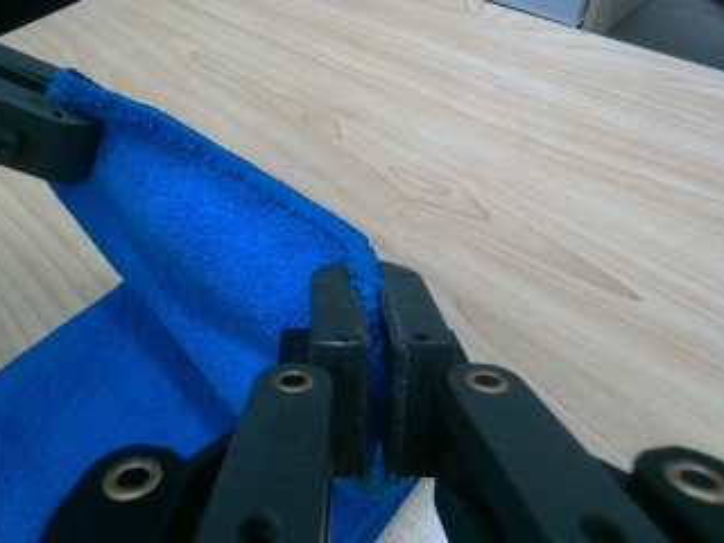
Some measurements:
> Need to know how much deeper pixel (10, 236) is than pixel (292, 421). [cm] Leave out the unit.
18.6
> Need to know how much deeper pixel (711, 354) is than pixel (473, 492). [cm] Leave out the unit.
13.4
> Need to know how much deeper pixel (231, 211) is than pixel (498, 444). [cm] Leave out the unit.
5.5
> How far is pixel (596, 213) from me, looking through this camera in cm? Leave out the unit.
24.4
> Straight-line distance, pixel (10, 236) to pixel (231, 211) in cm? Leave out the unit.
20.6
